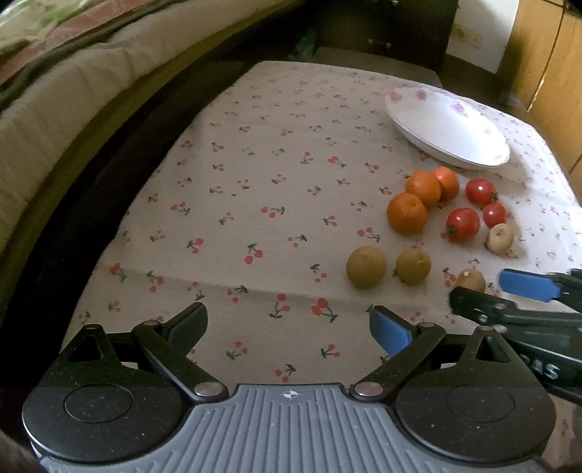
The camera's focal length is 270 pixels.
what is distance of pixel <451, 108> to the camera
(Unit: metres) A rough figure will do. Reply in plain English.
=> Looking through the camera, pixel <451, 108> is about 0.31 metres away.
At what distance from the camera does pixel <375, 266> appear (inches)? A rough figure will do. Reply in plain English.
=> The estimated depth of pixel <375, 266> from the camera is 7 inches.
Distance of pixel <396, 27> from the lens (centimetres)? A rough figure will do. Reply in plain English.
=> Pixel <396, 27> appears at a camera distance of 72 centimetres.
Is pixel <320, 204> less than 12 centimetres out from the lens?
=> No.
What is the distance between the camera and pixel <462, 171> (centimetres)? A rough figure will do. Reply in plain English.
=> The camera is separated from pixel <462, 171> by 26 centimetres.
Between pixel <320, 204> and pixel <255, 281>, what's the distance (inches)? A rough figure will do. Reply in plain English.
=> distance from pixel <320, 204> to pixel <255, 281> is roughly 3 inches
